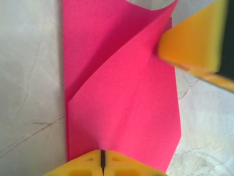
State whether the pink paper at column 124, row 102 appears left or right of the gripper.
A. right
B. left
A
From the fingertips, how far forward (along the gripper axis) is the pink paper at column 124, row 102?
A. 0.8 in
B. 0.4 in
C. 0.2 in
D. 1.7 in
A
